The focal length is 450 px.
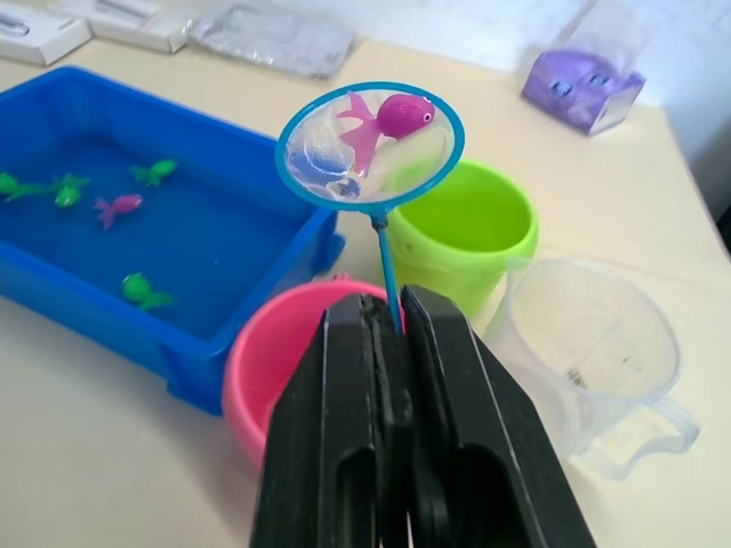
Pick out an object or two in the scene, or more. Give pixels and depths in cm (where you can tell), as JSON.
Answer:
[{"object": "pink fish", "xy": [394, 118], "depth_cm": 18.2}, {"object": "green bucket", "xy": [463, 234]}, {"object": "pink bucket", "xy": [268, 360]}, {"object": "net", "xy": [369, 144]}]

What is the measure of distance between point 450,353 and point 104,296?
0.774ft

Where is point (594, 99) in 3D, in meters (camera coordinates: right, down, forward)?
(0.288, -0.216, 0.556)

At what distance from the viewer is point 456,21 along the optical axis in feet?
2.126

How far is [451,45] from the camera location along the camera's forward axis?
0.669m

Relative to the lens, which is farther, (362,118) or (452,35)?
(452,35)

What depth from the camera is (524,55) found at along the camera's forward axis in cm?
65.6

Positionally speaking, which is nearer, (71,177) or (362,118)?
(362,118)

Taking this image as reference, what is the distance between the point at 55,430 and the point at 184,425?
72mm

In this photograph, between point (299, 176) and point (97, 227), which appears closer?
point (299, 176)

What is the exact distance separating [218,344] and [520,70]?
63.3 centimetres

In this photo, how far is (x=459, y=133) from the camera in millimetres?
169

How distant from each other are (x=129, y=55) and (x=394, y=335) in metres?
0.623

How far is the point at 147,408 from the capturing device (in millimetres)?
261

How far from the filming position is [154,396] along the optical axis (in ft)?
0.873

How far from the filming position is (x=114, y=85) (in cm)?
38.2

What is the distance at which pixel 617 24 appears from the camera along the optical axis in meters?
0.590

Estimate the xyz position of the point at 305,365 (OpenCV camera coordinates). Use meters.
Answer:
(-0.009, 0.015, 0.069)
